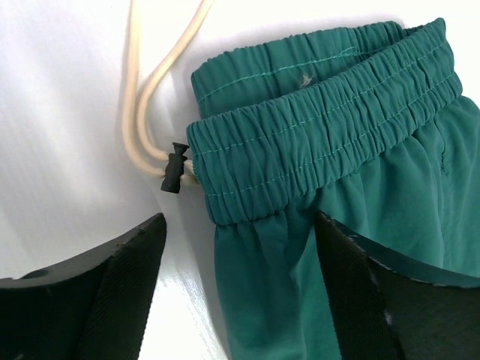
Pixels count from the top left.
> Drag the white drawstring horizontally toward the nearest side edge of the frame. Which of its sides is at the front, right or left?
Left
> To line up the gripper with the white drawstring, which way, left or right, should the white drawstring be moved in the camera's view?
Right
